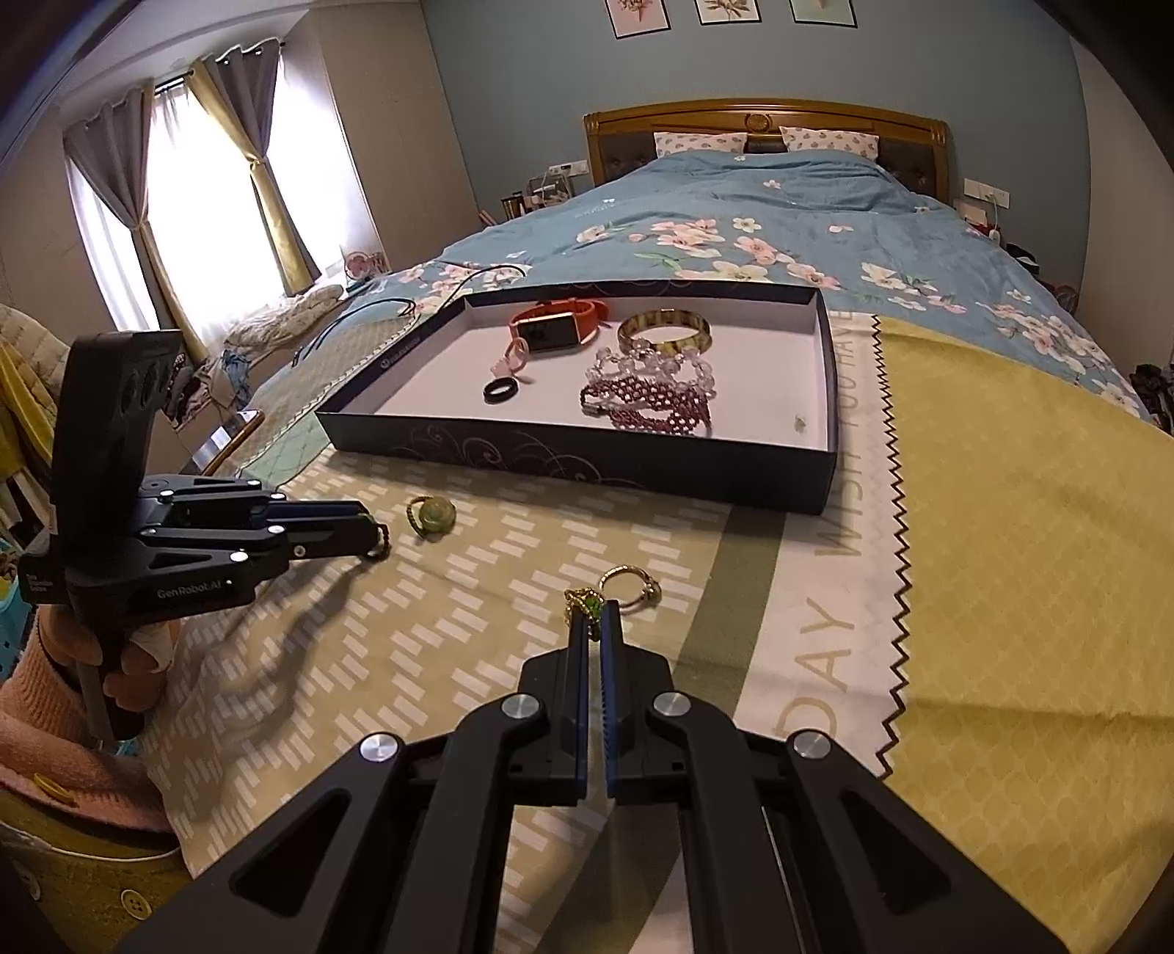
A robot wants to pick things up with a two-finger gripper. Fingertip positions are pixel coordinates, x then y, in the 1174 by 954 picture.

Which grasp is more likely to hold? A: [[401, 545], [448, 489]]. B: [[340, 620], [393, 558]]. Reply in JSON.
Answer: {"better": "A", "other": "misses"}

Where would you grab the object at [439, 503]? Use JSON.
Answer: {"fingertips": [[423, 553], [439, 485]]}

